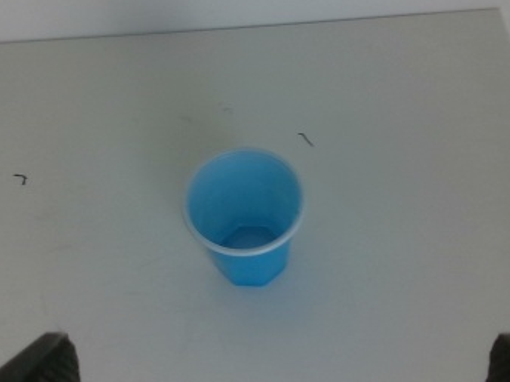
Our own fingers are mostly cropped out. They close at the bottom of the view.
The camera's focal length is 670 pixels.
From the fingertips, the distance to the cup comes to 32 cm.
